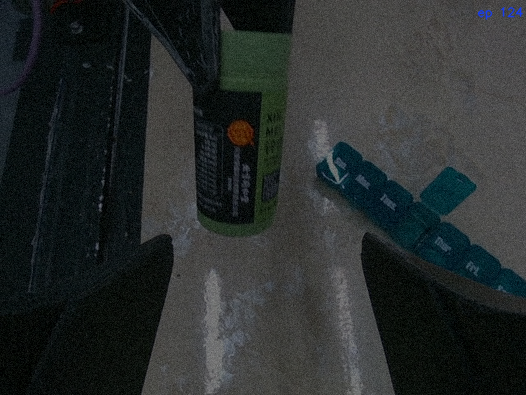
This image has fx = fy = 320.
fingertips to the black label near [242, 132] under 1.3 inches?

No

